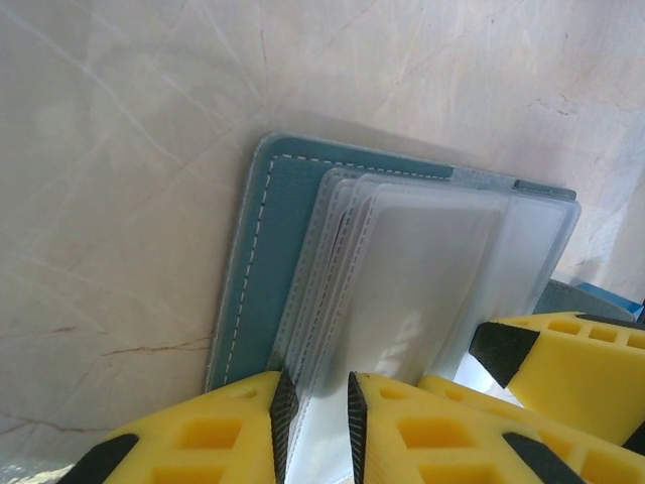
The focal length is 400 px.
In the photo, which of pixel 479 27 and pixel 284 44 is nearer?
pixel 284 44

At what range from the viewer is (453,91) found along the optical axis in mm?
98

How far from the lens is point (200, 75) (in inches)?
2.37

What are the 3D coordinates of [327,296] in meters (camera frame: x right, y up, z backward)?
(0.002, -0.012, -0.087)

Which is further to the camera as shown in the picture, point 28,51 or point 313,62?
point 313,62

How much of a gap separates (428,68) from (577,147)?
0.352 ft

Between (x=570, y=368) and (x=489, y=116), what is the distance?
0.300ft

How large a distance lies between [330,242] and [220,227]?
0.90 inches

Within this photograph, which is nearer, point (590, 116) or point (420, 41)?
point (420, 41)

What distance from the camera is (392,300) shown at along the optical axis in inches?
4.12

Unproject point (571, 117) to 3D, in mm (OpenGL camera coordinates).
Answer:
(95, 47, -146)

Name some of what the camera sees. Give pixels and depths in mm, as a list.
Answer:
- open wallet (257,261): 77 mm

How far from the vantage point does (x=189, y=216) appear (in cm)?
6.8

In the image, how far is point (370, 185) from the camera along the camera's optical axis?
3.22 inches

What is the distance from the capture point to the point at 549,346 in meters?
0.139

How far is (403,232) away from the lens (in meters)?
0.095

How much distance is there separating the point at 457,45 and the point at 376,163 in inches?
1.40

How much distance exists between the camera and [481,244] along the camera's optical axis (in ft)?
0.410
